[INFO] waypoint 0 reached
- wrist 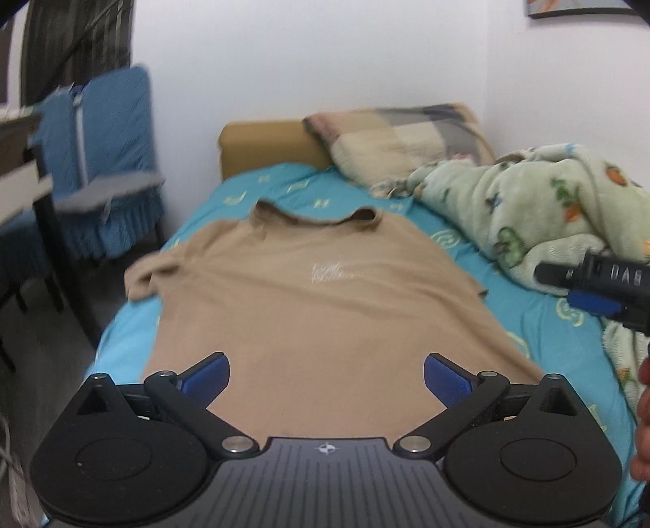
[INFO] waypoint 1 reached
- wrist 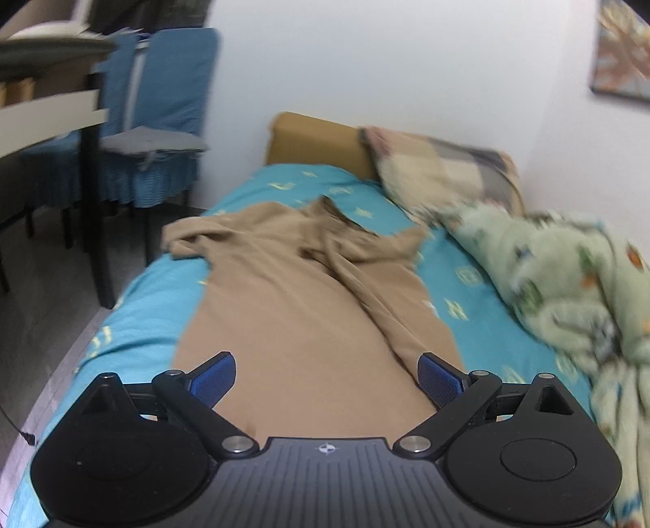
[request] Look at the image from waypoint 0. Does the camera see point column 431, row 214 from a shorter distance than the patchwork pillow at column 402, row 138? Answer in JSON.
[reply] {"value": true}
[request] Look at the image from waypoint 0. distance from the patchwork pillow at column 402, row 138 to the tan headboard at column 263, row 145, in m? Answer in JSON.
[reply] {"value_m": 0.47}
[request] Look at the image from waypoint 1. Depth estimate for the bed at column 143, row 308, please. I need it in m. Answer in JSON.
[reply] {"value_m": 0.32}
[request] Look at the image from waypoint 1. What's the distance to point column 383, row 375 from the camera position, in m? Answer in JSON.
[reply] {"value_m": 0.31}
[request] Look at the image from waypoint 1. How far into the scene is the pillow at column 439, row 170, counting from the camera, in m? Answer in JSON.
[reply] {"value_m": 0.91}
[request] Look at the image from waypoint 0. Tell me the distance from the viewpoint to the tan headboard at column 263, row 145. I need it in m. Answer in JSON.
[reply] {"value_m": 0.97}
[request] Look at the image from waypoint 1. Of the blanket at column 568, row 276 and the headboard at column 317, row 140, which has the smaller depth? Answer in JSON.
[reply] {"value": "blanket"}
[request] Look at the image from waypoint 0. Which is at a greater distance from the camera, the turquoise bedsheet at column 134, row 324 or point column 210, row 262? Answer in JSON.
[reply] {"value": "point column 210, row 262"}
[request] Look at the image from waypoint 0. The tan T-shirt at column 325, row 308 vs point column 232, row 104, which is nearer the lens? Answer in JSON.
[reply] {"value": "tan T-shirt at column 325, row 308"}
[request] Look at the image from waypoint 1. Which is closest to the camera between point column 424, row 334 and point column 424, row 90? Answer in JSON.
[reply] {"value": "point column 424, row 334"}
